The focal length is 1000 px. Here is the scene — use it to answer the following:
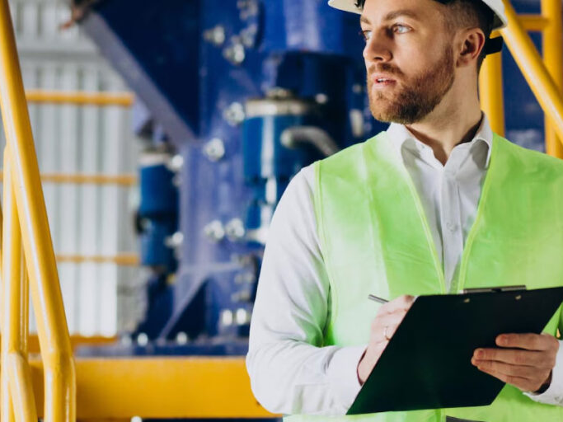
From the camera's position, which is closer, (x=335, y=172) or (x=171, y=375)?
(x=335, y=172)

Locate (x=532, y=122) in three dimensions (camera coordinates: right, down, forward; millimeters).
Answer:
(1091, -386, 4333)

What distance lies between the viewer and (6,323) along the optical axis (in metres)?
2.59

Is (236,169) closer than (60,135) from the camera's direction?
Yes

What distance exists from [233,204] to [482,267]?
3411 mm

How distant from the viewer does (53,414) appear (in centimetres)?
227

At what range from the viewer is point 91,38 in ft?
19.2

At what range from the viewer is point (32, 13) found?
15.8m

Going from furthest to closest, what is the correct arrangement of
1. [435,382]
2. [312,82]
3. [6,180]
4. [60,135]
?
1. [60,135]
2. [312,82]
3. [6,180]
4. [435,382]

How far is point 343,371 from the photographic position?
1.85 meters

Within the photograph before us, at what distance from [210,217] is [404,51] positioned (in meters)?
3.54

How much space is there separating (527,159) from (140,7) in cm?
399

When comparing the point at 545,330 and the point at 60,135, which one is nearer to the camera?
the point at 545,330

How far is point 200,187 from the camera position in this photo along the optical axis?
557cm

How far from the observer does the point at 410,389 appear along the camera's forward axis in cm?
186

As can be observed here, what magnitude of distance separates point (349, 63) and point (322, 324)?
2888 millimetres

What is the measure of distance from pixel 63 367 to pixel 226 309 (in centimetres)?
294

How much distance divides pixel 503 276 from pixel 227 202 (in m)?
3.44

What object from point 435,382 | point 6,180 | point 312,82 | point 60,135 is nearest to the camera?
point 435,382

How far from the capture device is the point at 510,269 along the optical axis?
2.02m

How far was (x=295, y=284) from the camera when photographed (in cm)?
199

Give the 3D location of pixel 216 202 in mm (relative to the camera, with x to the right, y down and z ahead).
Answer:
(-354, -47, 5435)

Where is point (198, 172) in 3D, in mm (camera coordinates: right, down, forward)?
(-468, -215, 5620)
